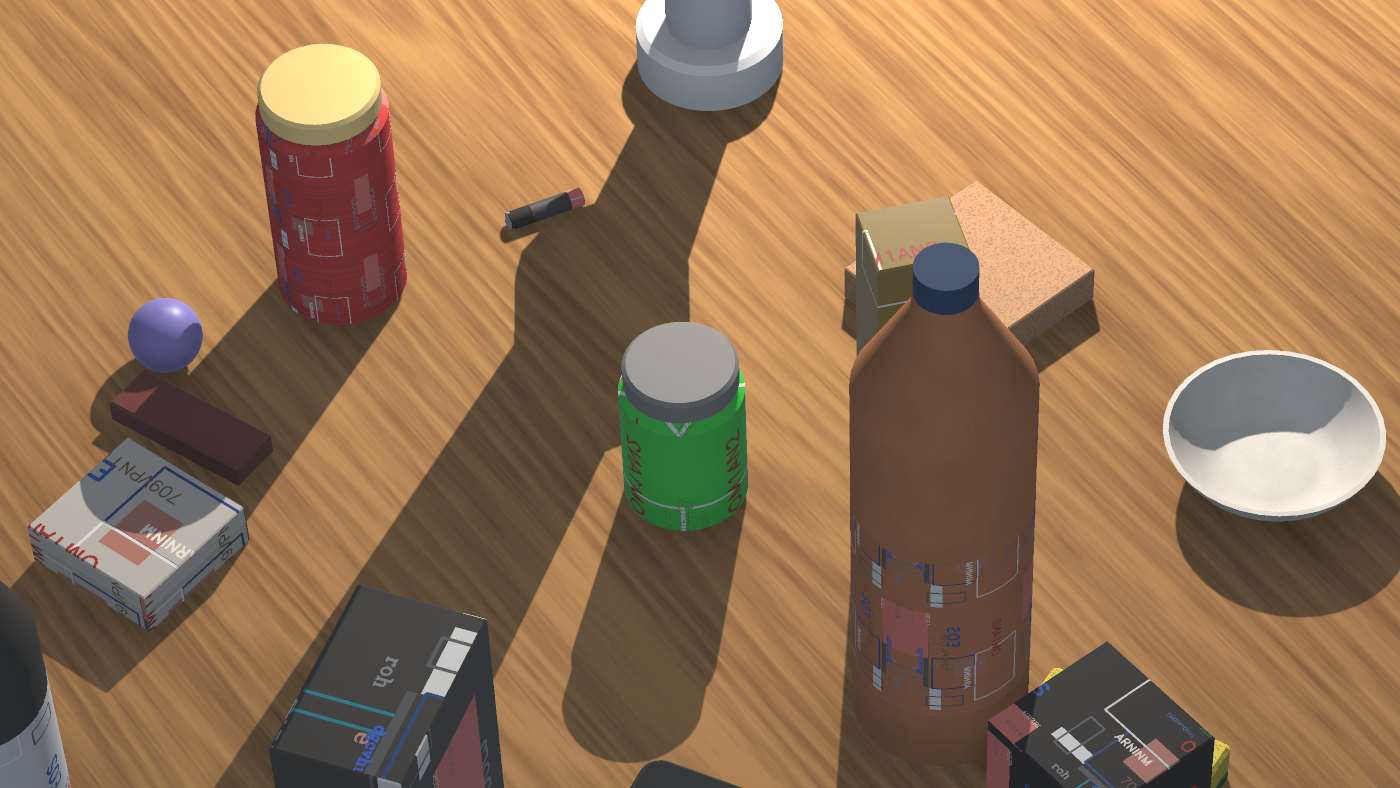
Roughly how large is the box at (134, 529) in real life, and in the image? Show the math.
Physical size ≈ 8.7 cm
Edges: (69, 489), (208, 576)
Apparent size = √((208 − 69)² + (576 − 489)²) = 164 px
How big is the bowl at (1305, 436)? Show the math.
Physical size ≈ 11.3 cm
Edges: (1164, 436), (1385, 436)
Apparent size = 1385 − 1164 = 221 px
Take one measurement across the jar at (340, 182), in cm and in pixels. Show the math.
Physical size ≈ 6.9 cm
Edges: (266, 191), (396, 176)
Apparent size = √((396 − 266)² + (191 − 176)²) = 131 px
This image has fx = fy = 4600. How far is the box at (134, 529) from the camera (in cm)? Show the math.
Distance = focal length × physical size ÷ apparent size = 4600 × 8.7 ÷ 164 = 244.0 cm
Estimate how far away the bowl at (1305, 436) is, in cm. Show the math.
Distance = focal length × physical size ÷ apparent size = 4600 × 11.3 ÷ 221 = 235.2 cm
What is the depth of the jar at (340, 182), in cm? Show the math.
Distance = focal length × physical size ÷ apparent size = 4600 × 6.9 ÷ 131 = 242.3 cm
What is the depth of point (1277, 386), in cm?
241.2
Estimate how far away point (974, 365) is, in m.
2.086
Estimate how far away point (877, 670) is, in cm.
223.7
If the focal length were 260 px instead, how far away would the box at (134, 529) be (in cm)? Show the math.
Distance = focal length × physical size ÷ apparent size = 260 × 8.7 ÷ 164 = 13.8 cm
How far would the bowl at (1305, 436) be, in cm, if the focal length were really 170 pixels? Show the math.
Distance = focal length × physical size ÷ apparent size = 170 × 11.3 ÷ 221 = 8.7 cm
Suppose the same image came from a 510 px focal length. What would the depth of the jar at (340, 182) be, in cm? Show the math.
Distance = focal length × physical size ÷ apparent size = 510 × 6.9 ÷ 131 = 26.9 cm
